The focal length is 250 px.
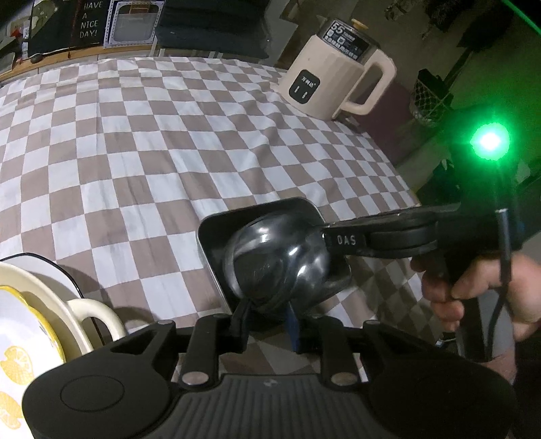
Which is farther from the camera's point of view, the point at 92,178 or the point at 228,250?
the point at 92,178

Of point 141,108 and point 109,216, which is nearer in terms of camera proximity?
point 109,216

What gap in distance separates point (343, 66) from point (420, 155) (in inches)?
74.38

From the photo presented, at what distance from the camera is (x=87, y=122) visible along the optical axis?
0.793ft

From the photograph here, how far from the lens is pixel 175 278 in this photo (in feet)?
0.71

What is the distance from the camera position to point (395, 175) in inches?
20.34

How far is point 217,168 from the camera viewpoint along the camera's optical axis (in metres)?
0.30

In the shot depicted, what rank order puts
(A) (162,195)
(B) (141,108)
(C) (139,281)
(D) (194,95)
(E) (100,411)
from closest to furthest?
(E) (100,411)
(C) (139,281)
(A) (162,195)
(B) (141,108)
(D) (194,95)

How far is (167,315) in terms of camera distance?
199 millimetres

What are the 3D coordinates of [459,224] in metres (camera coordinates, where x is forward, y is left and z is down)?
(0.099, -0.093, -0.011)

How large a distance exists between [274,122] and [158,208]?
0.849 ft

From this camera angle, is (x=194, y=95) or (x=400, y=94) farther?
(x=400, y=94)

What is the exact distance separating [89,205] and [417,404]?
28.3 cm

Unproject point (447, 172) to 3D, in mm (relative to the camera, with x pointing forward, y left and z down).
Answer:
(1410, -1256, -528)

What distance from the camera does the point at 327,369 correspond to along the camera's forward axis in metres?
0.06

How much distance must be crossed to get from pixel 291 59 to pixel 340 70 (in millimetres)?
2437

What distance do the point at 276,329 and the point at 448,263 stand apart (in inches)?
6.47

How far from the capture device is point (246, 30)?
1.45 m

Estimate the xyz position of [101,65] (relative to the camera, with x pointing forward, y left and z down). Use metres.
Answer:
(0.295, 0.310, -0.335)

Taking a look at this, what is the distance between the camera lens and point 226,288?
0.597ft

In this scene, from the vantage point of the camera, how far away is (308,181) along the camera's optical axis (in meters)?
0.36

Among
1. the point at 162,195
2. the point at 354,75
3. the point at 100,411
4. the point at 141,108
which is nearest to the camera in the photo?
the point at 100,411

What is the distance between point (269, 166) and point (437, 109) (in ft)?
5.31
